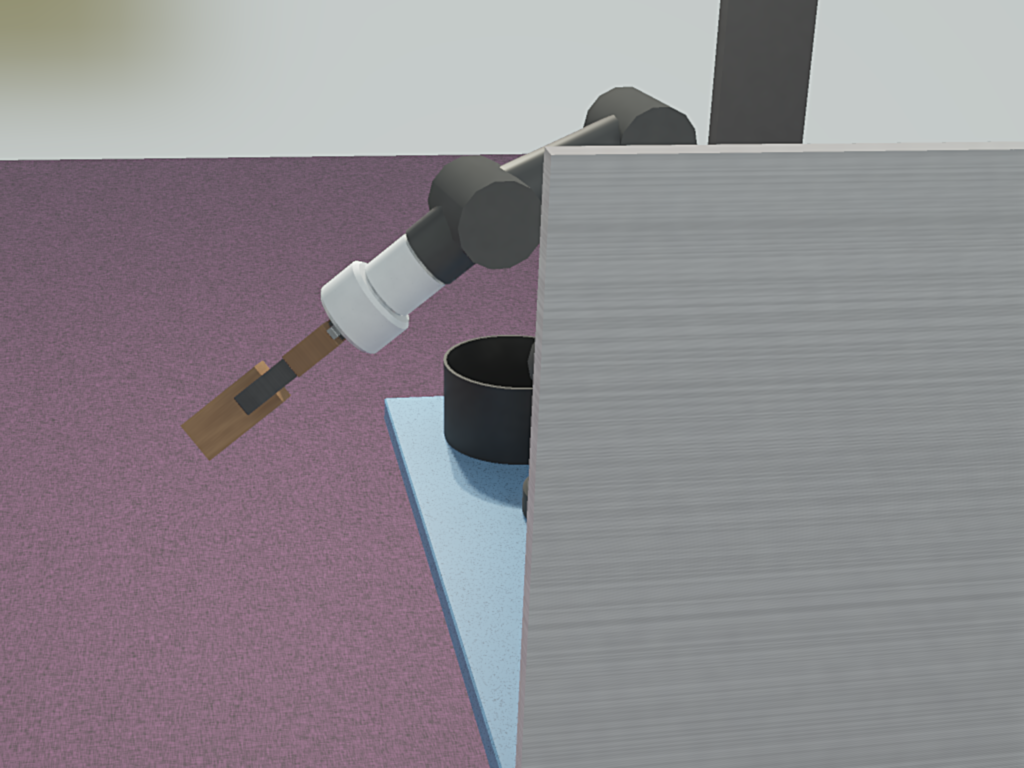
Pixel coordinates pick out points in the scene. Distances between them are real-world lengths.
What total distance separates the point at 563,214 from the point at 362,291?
1.637ft

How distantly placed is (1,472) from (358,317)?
2.419 meters

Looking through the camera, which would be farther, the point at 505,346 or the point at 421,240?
the point at 505,346

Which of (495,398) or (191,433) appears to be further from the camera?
(495,398)

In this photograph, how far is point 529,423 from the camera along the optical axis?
6.052 feet

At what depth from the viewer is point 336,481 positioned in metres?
3.710

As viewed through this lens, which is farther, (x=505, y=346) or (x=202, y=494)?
(x=202, y=494)

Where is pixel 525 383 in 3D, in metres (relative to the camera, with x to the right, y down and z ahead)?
(0.017, -0.001, 2.000)

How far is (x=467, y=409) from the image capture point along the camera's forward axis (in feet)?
6.096

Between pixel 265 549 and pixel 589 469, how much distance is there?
7.818 ft

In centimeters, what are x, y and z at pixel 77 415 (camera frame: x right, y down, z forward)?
(-106.0, 7.7, 399.1)

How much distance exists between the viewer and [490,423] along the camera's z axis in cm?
184.8

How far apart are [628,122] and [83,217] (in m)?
4.228

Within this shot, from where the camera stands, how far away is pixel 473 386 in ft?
6.040

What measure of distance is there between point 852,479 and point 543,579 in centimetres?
22.8

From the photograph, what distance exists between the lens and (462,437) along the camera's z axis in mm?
1878

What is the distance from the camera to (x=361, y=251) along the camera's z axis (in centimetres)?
526.1

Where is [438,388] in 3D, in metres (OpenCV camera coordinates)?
(-0.190, 0.012, 4.235)

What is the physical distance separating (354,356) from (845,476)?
3341 millimetres

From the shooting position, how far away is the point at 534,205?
4.825 ft

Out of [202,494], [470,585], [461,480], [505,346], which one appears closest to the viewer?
[470,585]

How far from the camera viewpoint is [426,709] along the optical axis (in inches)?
113.56

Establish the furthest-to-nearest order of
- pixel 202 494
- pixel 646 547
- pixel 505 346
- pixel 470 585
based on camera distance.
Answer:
1. pixel 202 494
2. pixel 505 346
3. pixel 470 585
4. pixel 646 547
